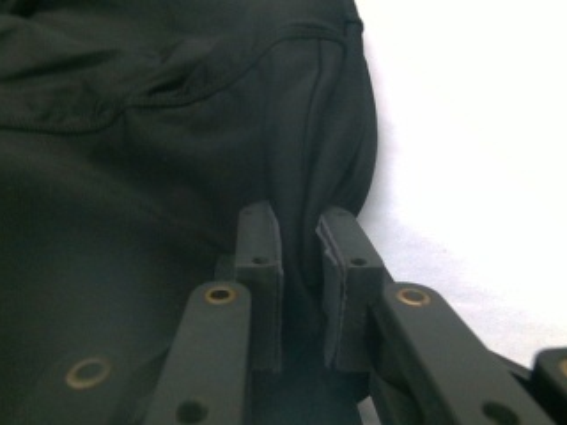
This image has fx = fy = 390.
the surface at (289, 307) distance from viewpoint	0.095m
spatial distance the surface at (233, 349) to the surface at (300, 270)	0.043m
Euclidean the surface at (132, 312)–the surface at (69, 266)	0.032m
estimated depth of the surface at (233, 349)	0.058m
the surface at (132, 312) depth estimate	0.130m
